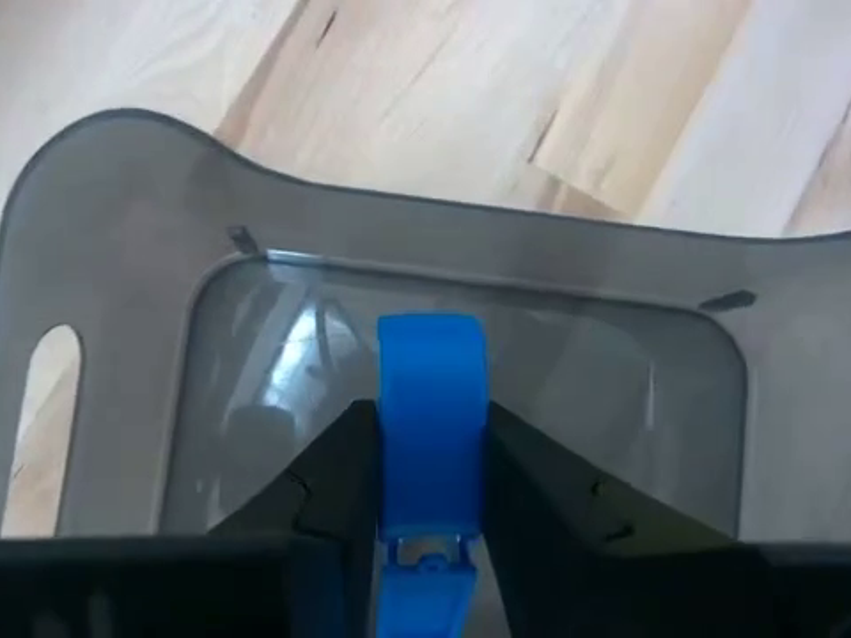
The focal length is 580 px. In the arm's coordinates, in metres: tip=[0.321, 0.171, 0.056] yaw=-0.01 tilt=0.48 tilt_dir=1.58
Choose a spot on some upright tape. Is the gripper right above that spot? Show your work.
Upright tape: at (431, 426)
Spot straight below the gripper: (432, 424)
Error right in the picture ≈ -0.001 m
Error up in the picture ≈ 0.000 m
Picture right, in the arm's axes = (cos(yaw), sin(yaw)) = (cos(-0.01), sin(-0.01)) = (1.000, -0.010)
Picture up, in the arm's axes = (-sin(yaw), cos(yaw)) = (0.010, 1.000)
Move = error right * picture right + error up * picture up = -0.001 * (1.000, -0.010) + 0.000 * (0.010, 1.000) = (-0.001, 0.000) m
Target = tip + move = (0.321, 0.171) + (-0.001, 0.000) = (0.320, 0.171) m
Length of the move = sqrt((-0.001)^2 + 0.000^2) = 0.001 m
Lined up (within 0.02 m)? 0.001 < 0.02, so yes
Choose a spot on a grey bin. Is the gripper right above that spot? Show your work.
Grey bin: at (101, 266)
Spot straight below the gripper: (432, 424)
Error right in the picture ≈ -0.066 m
Error up in the picture ≈ 0.031 m
Picture right, in the arm's axes = (cos(yaw), sin(yaw)) = (cos(-0.01), sin(-0.01)) = (1.000, -0.010)
Picture up, in the arm's axes = (-sin(yaw), cos(yaw)) = (0.010, 1.000)
Move = error right * picture right + error up * picture up = -0.066 * (1.000, -0.010) + 0.031 * (0.010, 1.000) = (-0.066, 0.032) m
Target = tip + move = (0.321, 0.171) + (-0.066, 0.032) = (0.255, 0.203) m
Length of the move = sqrt((-0.066)^2 + 0.032^2) = 0.073 m
Lined up (within 0.02 m)? 0.073 >= 0.02, so no
